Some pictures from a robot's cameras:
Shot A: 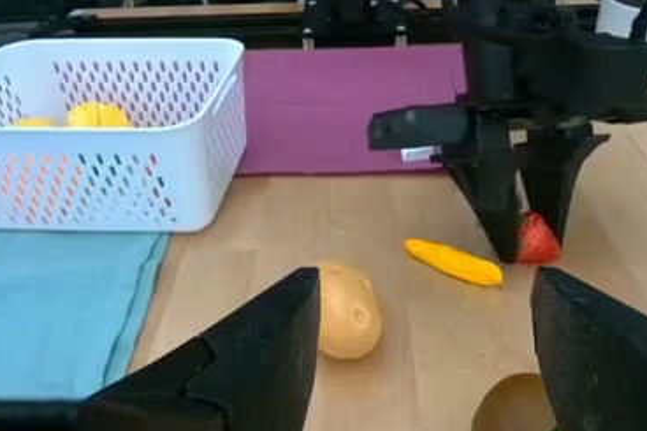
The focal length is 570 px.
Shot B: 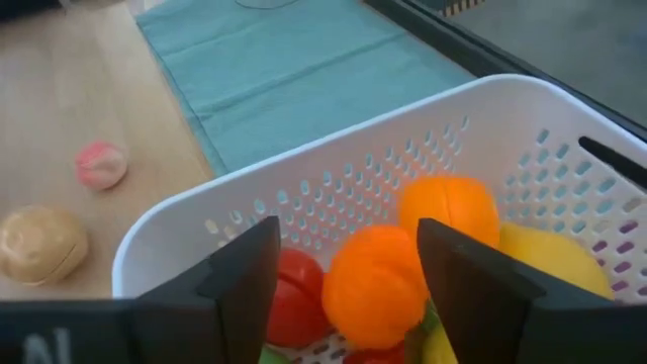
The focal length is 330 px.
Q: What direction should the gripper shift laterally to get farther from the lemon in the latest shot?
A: left
